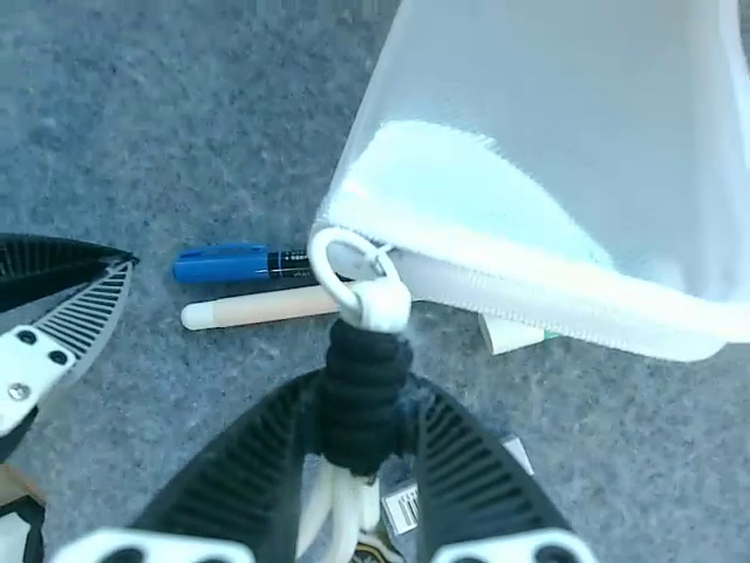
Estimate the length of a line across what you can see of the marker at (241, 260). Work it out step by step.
Actual span ≈ 1.6 cm
Opposite edges: (241, 243), (242, 281)
Span in pixels = √((242 - 241)² + (281 - 243)²) = 38 px
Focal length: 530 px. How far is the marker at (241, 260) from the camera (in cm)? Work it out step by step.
Depth = focal length × actual span / span in pixels = 530 × 1.6 / 38 = 22.3 cm
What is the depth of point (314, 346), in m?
0.227
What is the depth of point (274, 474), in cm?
9.3
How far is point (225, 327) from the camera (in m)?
0.227
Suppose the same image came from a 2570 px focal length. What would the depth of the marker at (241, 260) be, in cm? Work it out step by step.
Depth = focal length × actual span / span in pixels = 2570 × 1.6 / 38 = 108.2 cm
